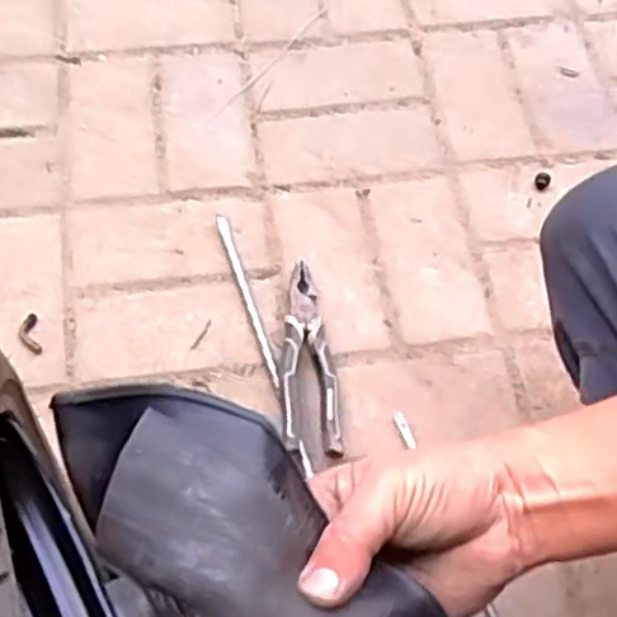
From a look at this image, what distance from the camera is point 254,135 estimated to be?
86.4cm

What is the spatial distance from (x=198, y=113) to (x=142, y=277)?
21.1cm

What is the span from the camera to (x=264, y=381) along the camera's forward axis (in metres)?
0.728

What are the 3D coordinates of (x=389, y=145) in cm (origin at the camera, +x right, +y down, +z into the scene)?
(8.5, -17.2, 87.6)

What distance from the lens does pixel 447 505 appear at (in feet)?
1.071

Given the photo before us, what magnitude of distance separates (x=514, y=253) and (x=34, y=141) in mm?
501

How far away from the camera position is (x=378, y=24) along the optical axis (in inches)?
37.83

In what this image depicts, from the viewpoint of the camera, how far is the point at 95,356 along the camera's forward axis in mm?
725

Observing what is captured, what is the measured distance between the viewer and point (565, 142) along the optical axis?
892 millimetres

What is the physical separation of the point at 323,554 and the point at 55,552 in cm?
11.7

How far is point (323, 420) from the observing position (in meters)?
0.682

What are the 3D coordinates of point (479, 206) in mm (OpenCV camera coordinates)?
(174, -103, 843)

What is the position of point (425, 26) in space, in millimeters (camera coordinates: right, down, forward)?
(134, -323, 960)

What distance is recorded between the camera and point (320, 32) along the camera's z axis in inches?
37.52

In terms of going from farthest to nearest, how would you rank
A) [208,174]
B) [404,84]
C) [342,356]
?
1. [404,84]
2. [208,174]
3. [342,356]

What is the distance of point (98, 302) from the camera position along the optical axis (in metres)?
0.754

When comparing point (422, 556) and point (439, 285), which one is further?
point (439, 285)

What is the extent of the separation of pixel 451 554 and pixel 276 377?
40.3 centimetres

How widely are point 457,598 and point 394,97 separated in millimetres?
681

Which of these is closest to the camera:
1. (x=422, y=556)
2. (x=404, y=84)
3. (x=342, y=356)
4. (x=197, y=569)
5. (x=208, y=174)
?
(x=197, y=569)

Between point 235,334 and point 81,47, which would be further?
point 81,47

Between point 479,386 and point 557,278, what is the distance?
0.231 meters

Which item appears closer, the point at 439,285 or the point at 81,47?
the point at 439,285
